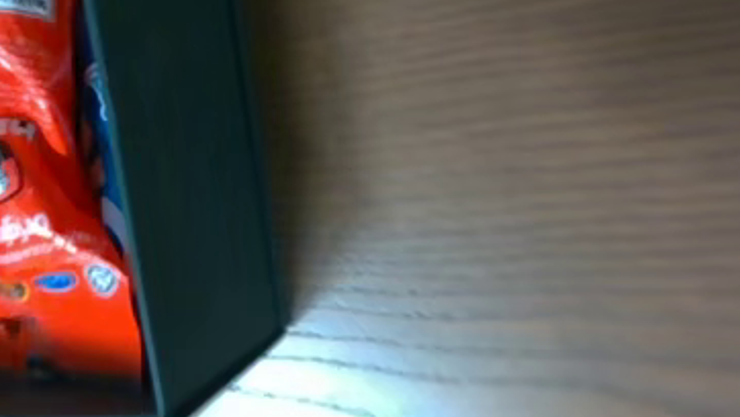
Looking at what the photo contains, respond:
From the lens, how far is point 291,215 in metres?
0.213

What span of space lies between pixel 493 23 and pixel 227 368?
0.121m

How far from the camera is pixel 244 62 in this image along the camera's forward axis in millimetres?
207

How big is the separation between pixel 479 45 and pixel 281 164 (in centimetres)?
6.8

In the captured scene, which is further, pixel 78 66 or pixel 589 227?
pixel 589 227

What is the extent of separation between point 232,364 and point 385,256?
6.0 cm

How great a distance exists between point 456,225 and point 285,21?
0.082 meters

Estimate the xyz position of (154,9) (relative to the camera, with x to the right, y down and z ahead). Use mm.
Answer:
(-53, -49, 160)

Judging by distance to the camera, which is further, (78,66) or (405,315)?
(405,315)

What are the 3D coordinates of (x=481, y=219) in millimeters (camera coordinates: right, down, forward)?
(32, 4, 202)

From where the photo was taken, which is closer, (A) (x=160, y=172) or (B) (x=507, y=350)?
(A) (x=160, y=172)

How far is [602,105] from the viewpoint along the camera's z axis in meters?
0.193

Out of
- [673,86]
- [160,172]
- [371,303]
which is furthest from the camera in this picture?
[371,303]

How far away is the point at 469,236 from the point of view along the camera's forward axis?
8.01 inches

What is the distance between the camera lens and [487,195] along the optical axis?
7.93 inches

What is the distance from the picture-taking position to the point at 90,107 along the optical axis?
167mm

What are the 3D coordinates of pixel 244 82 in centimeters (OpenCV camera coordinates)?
(-3.9, -3.9, 20.6)

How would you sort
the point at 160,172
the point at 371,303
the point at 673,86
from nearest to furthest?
the point at 160,172 < the point at 673,86 < the point at 371,303

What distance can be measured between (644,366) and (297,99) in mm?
128

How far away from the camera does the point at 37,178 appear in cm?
15.8

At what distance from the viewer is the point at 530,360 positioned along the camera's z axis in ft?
0.668

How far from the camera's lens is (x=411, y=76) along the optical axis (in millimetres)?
202

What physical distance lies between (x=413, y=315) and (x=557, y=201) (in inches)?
2.10
